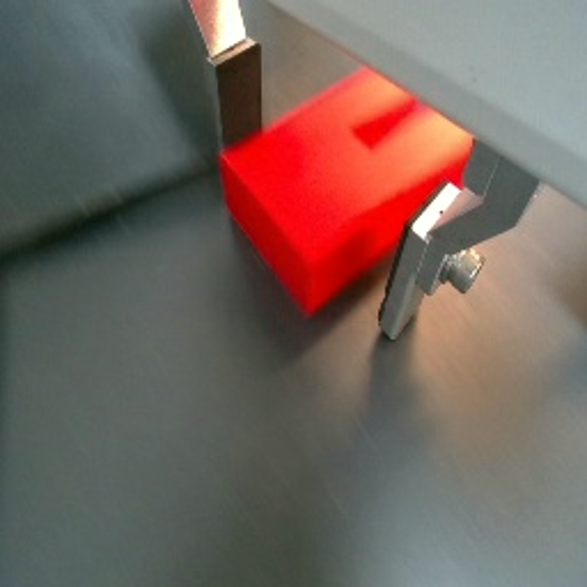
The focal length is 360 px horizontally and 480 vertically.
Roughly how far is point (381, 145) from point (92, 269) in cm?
13.1

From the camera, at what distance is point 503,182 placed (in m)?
0.077

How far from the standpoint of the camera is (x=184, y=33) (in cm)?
17.3

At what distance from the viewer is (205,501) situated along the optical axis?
10.5 centimetres

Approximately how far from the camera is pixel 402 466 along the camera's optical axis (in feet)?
0.352

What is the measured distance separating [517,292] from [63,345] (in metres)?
0.176

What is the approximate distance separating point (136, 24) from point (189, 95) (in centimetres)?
3.3

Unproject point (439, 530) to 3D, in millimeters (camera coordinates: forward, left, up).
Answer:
(98, -42, -49)

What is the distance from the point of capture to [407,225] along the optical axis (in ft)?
0.319

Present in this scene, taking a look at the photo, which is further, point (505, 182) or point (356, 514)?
point (356, 514)

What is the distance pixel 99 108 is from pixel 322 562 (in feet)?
0.546

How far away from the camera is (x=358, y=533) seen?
0.099 meters

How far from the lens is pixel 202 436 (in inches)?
4.52

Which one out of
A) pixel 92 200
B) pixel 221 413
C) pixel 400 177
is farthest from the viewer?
pixel 92 200

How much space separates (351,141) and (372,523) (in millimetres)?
111

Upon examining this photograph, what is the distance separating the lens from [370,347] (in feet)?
0.424

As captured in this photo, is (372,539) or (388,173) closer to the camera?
(372,539)

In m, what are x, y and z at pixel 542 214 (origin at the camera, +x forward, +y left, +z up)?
(0.160, -0.115, 0.028)

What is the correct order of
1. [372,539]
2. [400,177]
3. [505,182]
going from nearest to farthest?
[505,182]
[372,539]
[400,177]

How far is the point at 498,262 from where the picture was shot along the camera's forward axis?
0.147m

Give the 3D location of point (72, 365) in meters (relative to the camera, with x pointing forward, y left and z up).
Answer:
(0.131, 0.079, -0.019)

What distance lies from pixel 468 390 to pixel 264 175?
9.4cm

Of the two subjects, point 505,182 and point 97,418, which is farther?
point 97,418
